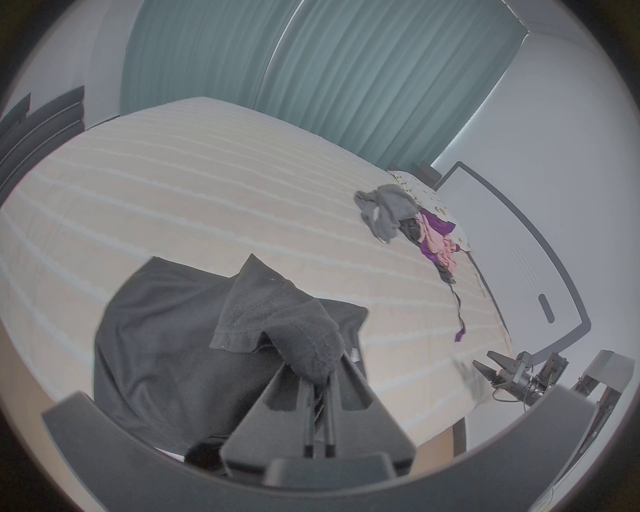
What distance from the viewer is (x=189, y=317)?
14.8 centimetres

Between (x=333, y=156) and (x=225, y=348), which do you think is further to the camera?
(x=333, y=156)

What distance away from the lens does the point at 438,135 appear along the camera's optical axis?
1.211 m

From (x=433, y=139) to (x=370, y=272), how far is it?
5.715 ft

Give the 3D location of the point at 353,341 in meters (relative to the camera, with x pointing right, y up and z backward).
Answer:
(0.051, -0.125, -0.239)

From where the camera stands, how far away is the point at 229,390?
0.125 meters

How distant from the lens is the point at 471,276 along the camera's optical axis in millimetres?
732

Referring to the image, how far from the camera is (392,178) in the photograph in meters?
1.155

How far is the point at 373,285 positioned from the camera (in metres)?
0.346

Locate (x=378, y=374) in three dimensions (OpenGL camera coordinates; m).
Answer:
(0.093, -0.183, -0.230)

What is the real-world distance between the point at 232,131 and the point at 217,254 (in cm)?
58.2

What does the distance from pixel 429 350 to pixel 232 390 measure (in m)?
0.372

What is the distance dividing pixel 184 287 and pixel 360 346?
0.255 metres

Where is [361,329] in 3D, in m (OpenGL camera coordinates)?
(0.069, -0.118, -0.267)

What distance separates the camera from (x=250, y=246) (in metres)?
0.269

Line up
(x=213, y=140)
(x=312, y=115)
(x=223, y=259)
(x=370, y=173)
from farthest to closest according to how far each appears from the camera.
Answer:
(x=312, y=115)
(x=370, y=173)
(x=213, y=140)
(x=223, y=259)

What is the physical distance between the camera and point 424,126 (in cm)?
116.8

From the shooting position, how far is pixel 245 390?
0.427 ft

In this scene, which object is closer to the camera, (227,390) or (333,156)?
(227,390)

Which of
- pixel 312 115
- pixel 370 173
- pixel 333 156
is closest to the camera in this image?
pixel 333 156

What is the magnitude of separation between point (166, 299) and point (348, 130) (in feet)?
5.383

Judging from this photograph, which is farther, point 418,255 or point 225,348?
point 418,255

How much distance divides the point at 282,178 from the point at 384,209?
0.299 metres
